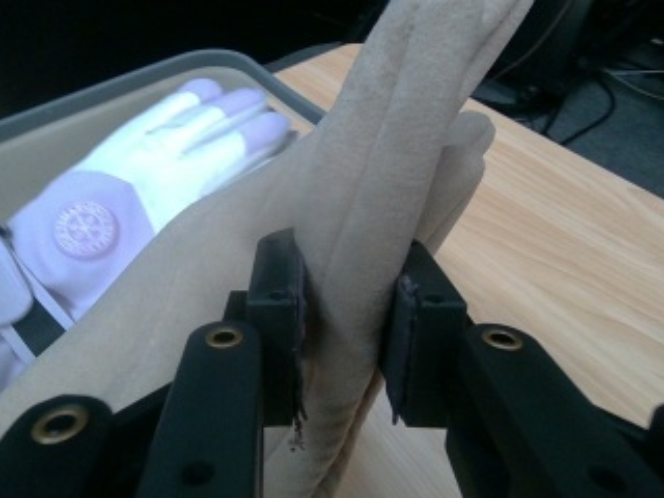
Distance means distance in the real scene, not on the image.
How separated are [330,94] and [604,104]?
1.481m

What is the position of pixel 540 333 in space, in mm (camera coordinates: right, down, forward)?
(123, 50, 279)

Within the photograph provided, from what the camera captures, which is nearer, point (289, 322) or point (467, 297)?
point (289, 322)

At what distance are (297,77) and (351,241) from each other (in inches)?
16.31

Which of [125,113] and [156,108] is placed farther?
[125,113]

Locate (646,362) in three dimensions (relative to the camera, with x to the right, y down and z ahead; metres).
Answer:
(0.177, 0.064, 0.271)

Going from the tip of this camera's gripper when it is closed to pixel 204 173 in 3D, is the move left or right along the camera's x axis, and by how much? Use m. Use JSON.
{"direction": "left", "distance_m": 0.068}

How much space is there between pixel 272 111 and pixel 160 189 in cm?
9.3

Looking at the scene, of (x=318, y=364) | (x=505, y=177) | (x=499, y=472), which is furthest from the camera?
(x=505, y=177)

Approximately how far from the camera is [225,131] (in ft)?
0.849

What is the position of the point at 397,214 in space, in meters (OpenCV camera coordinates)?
(0.012, -0.007, 0.088)

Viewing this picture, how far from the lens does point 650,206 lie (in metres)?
0.354

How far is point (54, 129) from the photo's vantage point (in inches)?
10.67

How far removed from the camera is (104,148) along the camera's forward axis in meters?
0.241

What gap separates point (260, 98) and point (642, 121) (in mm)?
1640

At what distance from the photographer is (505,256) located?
1.042 ft

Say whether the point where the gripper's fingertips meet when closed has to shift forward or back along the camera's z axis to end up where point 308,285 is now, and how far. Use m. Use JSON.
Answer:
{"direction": "back", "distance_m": 0.018}

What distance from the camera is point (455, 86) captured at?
87 millimetres

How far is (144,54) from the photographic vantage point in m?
1.039

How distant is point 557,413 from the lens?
58mm

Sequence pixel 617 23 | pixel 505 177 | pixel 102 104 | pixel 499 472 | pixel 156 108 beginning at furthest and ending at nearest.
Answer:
1. pixel 617 23
2. pixel 505 177
3. pixel 102 104
4. pixel 156 108
5. pixel 499 472

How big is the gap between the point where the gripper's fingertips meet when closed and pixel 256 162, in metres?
0.163

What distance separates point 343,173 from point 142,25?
3.663ft

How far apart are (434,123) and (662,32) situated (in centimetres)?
191.6

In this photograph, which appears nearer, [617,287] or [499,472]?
[499,472]

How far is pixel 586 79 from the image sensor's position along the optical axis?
1659mm

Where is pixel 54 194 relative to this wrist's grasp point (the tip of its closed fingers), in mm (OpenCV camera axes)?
(-141, -37, 106)
